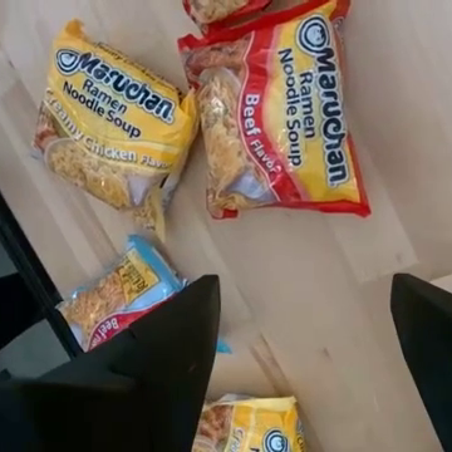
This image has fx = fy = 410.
A person stands across from the camera looking straight at it. To that person, is the yellow creamy chicken packet near <116, 119> on the left or right side of the red beef packet near <285, 113>? -> right
If this photo were flipped vertically, top to bottom, would the red beef packet near <285, 113> be on the left or right side of the yellow creamy chicken packet near <116, 119>? -> right
